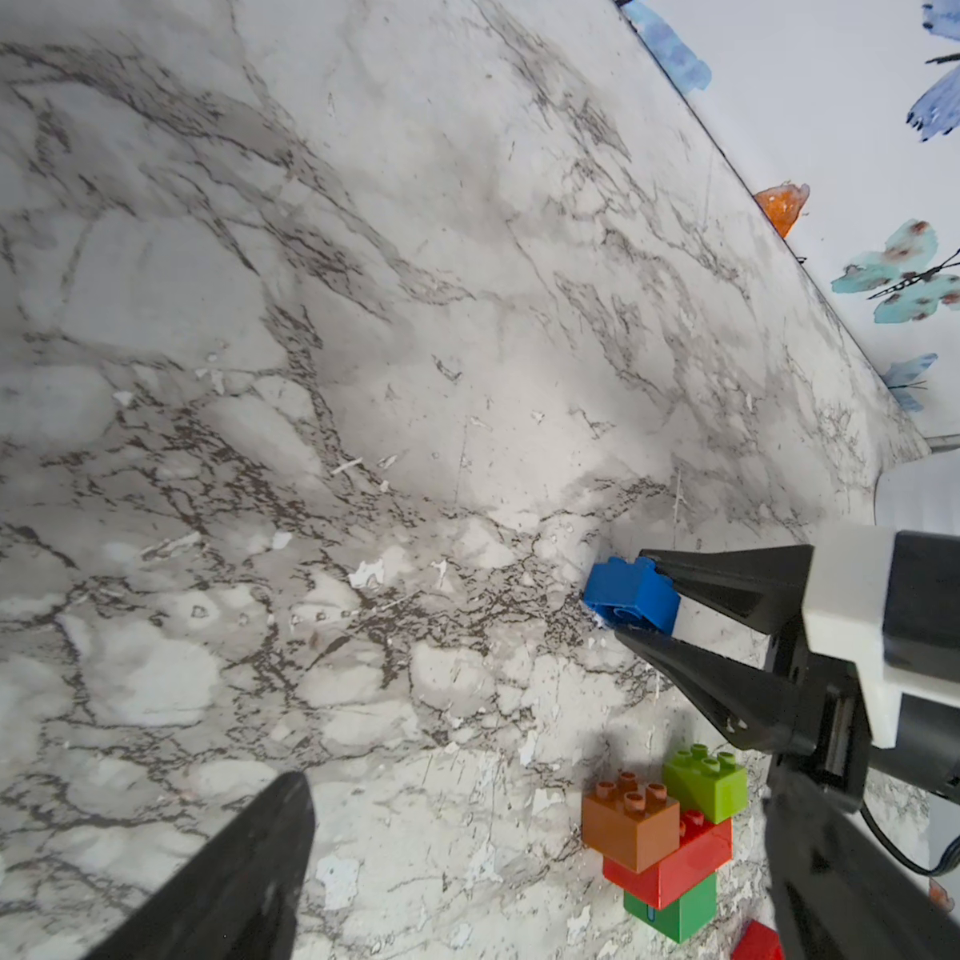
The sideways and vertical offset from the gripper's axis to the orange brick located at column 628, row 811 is 0.040 meters to the right and 0.134 meters down.
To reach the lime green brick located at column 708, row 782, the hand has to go right.
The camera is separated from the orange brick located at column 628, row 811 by 0.234 meters.
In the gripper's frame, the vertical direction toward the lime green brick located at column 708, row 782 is down.
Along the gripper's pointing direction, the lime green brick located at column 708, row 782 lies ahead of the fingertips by 0.115 meters.
